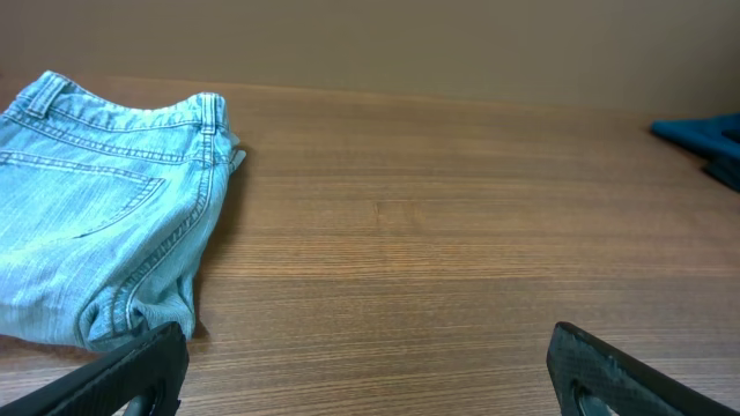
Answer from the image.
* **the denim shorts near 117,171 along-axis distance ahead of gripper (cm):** 23
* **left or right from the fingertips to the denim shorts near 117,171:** left
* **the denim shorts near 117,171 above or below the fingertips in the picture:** above
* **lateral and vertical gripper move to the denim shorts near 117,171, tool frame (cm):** left 22, down 4
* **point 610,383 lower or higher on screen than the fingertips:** lower
